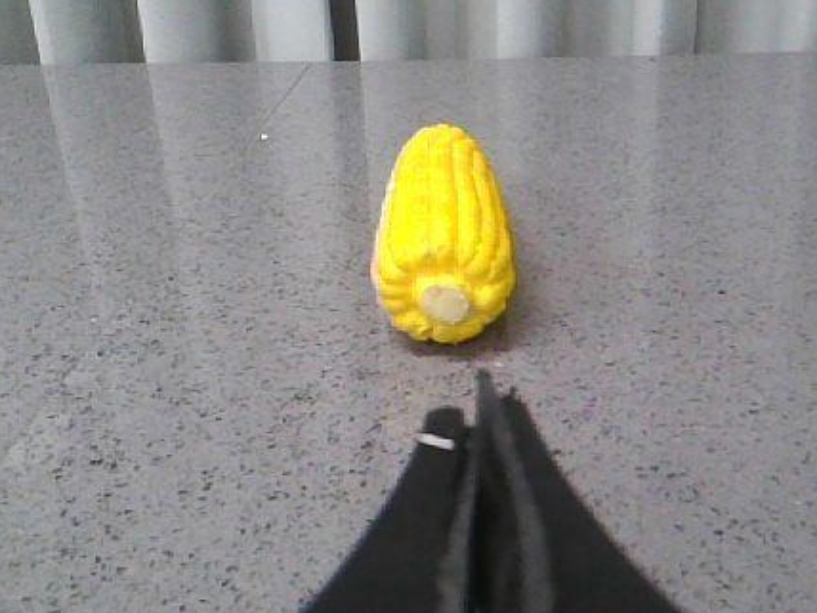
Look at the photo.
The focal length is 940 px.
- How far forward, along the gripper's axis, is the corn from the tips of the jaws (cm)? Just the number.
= 19.3
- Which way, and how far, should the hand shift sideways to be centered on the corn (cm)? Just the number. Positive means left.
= +1.2
